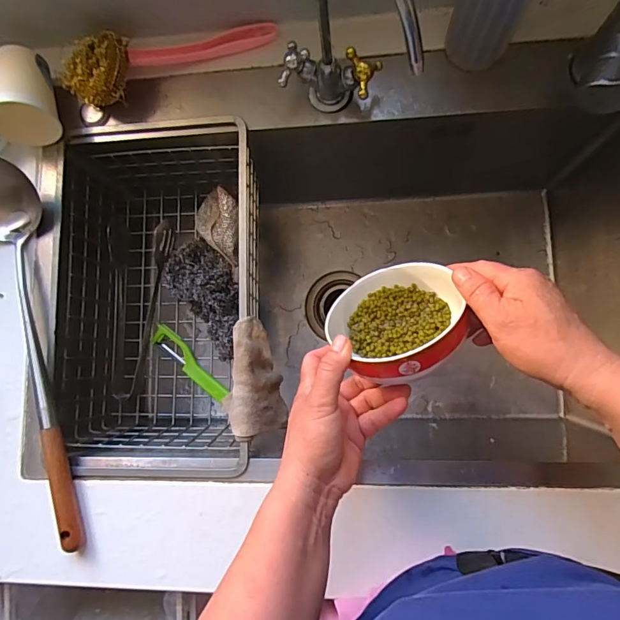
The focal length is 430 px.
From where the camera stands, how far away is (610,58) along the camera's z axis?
1.229ft

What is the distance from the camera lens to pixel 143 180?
58.1 centimetres

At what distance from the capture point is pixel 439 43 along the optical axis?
1.501 feet

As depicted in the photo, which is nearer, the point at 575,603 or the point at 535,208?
the point at 575,603

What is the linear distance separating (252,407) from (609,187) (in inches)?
18.22

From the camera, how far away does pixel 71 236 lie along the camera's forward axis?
0.514 meters

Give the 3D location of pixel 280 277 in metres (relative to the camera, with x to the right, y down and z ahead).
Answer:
(-0.045, -0.050, 0.670)

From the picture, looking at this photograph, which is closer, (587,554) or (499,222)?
(587,554)

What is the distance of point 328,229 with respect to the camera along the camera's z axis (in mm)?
666

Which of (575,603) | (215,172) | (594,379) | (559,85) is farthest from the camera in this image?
(215,172)

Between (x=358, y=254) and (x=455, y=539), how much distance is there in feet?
1.304

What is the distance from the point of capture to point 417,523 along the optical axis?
40.2 cm

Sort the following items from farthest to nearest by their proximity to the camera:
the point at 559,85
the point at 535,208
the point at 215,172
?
the point at 535,208 → the point at 215,172 → the point at 559,85

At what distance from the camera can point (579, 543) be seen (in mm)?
396

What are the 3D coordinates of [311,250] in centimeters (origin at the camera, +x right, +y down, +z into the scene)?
(0.2, -9.1, 66.8)

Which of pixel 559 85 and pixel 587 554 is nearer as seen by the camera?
pixel 587 554

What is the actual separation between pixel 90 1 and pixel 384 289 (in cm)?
43.3

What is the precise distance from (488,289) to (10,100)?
1.643ft

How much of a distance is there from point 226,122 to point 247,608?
451mm

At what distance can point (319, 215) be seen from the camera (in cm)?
66.7

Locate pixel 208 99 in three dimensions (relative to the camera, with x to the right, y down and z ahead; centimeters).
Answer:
(-11.5, -23.9, 49.2)

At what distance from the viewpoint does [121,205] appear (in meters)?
0.604

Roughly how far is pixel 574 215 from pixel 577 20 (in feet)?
0.743
